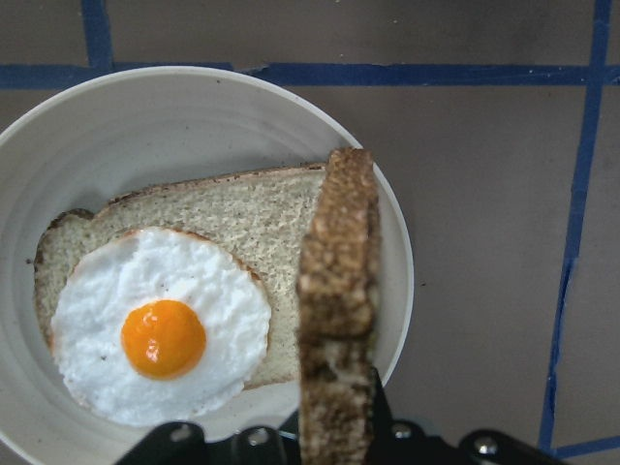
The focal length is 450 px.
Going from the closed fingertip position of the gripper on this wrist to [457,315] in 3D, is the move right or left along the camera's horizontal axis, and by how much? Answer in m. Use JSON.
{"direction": "right", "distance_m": 0.070}

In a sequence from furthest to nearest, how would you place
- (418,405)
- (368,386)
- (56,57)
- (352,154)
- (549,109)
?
(418,405) → (549,109) → (56,57) → (352,154) → (368,386)

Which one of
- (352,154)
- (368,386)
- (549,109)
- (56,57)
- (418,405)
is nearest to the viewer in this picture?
(368,386)

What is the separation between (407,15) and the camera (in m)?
0.208

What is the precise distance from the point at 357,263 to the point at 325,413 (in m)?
0.034

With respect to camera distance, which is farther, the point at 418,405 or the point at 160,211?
the point at 418,405

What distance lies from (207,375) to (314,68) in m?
0.146

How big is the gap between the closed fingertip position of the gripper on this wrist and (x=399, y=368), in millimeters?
102

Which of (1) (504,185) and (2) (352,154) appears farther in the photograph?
(1) (504,185)

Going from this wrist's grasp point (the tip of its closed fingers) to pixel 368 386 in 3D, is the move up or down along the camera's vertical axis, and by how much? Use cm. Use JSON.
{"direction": "up", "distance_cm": 2.4}

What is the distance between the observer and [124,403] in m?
0.197

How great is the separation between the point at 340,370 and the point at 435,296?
0.170m

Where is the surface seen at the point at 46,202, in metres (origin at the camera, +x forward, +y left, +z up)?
(0.187, 0.111, 0.012)

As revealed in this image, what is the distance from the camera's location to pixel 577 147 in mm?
243

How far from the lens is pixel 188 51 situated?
193 millimetres

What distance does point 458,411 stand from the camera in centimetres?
26.9

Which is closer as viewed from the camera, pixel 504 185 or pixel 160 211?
pixel 160 211

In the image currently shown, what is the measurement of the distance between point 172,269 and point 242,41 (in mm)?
103

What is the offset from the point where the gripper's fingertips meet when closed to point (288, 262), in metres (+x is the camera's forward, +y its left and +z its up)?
(0.043, 0.022, 0.044)

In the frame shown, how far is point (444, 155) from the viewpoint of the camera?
0.749 ft

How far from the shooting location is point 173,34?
19.0 centimetres

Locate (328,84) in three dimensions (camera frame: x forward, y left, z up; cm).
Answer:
(20.8, -0.8, 6.8)

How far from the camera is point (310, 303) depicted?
8.3 cm

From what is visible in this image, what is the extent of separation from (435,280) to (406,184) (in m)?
0.056

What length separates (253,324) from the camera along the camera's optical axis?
199 millimetres

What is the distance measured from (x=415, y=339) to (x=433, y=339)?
0.037 ft

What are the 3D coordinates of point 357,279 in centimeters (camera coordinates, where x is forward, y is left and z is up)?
(8.4, -0.9, -0.9)
